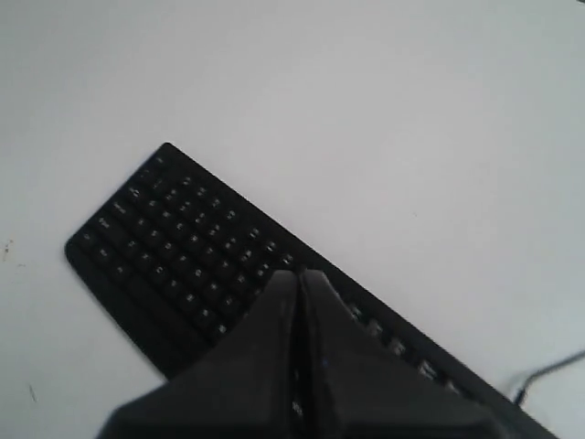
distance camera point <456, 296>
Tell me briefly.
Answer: From the viewpoint of this photo, point <456, 296> is 0.350 meters away.
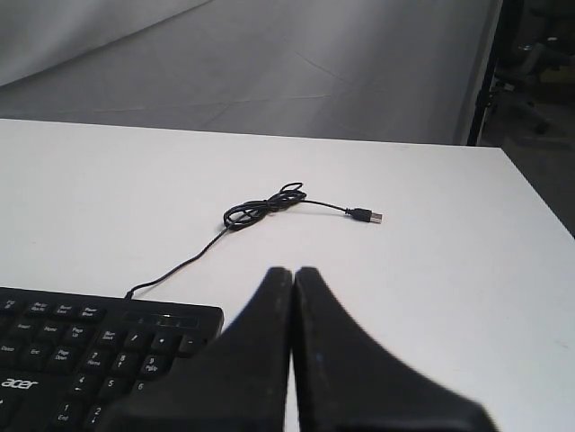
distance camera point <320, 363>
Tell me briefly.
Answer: From the viewpoint of this photo, point <320, 363> is 0.070 meters away.
